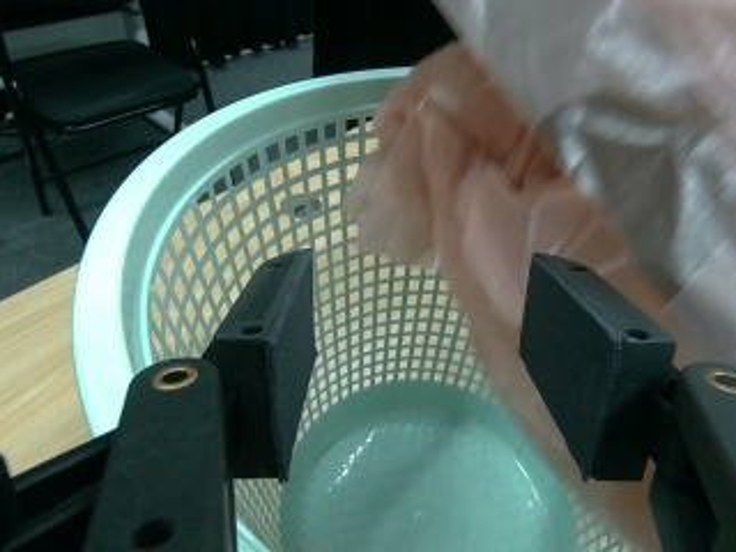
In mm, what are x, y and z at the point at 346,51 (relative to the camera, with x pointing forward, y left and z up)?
(1464, 64, 661)

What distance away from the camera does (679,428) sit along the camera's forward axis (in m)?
0.07

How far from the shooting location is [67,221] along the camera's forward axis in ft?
4.75

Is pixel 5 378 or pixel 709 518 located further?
pixel 5 378

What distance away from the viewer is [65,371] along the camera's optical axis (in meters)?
0.41

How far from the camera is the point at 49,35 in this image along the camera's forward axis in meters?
1.48

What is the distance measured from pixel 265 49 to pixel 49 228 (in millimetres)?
1461

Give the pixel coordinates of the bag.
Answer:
(603, 150)

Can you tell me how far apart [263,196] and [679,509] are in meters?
0.18

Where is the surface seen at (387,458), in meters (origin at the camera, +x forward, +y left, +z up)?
(0.284, -0.011, -0.104)

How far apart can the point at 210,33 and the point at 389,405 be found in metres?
2.27

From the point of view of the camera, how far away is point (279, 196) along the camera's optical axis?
0.752 ft

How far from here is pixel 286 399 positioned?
0.08 meters

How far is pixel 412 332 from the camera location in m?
0.29

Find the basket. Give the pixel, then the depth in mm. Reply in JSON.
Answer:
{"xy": [173, 231], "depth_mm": 168}

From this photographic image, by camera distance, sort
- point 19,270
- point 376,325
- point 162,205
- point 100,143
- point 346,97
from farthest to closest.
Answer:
point 100,143
point 19,270
point 376,325
point 346,97
point 162,205

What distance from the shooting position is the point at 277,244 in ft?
0.74

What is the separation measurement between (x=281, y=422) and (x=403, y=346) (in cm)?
21.5

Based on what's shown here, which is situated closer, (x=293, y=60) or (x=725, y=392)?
(x=725, y=392)
